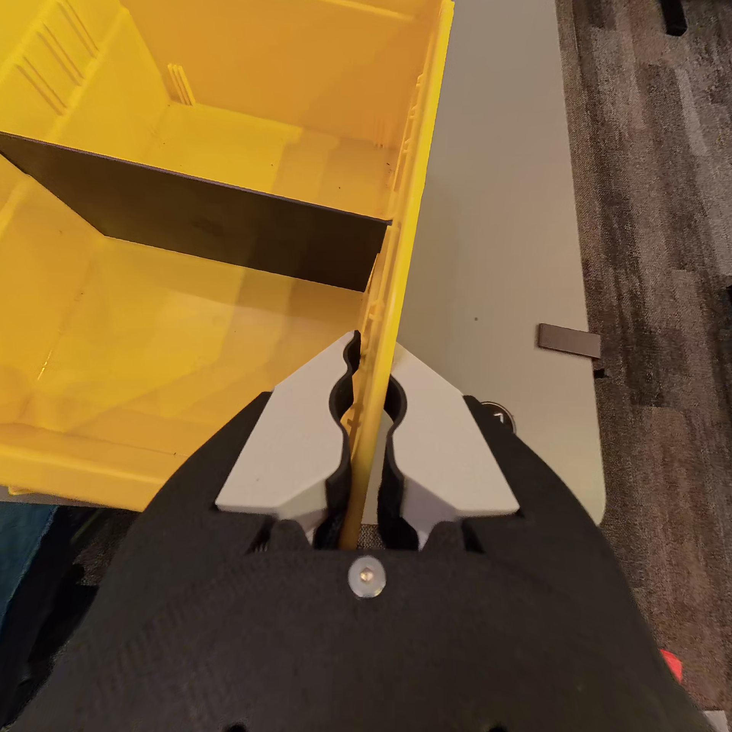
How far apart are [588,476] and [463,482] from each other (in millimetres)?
186

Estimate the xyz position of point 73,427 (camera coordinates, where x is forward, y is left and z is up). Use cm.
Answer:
(18.0, 17.1, -3.6)

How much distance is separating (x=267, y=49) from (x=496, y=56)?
22.1 cm

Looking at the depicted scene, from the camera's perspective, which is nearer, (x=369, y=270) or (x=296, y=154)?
(x=369, y=270)

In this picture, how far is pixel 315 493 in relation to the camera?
0.222 feet

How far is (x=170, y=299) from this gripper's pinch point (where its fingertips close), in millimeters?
141

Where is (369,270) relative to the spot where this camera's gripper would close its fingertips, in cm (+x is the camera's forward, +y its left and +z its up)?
(3.3, -0.1, 4.3)

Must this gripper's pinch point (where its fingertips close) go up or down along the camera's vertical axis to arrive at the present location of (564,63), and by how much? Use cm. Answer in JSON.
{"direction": "up", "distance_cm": 125.3}

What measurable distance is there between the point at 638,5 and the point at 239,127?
231.6 cm

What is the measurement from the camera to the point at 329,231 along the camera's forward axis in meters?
0.160

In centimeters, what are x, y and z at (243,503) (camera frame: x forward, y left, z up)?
(6.4, 2.5, -2.9)

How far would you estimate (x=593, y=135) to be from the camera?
3.949 feet

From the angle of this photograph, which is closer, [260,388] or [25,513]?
[260,388]

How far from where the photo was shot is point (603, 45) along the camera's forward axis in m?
1.328

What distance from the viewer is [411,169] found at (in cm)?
13.0

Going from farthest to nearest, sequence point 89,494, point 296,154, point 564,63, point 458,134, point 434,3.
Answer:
1. point 564,63
2. point 458,134
3. point 296,154
4. point 434,3
5. point 89,494

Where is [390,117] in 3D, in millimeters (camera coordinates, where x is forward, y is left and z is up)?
(227, -18, 183)

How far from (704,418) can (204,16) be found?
4.766 feet

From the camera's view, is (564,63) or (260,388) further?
(564,63)

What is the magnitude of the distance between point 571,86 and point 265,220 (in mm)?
1768

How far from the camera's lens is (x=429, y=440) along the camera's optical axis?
7.9cm

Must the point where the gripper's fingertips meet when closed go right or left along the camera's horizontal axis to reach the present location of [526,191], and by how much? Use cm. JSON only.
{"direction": "right", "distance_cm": 13.1}

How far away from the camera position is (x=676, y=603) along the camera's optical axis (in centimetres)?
83.7

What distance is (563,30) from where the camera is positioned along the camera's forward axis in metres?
1.332

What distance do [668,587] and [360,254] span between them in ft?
4.153

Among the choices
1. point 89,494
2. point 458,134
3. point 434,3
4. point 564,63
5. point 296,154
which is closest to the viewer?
point 89,494

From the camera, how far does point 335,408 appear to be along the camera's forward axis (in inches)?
3.67
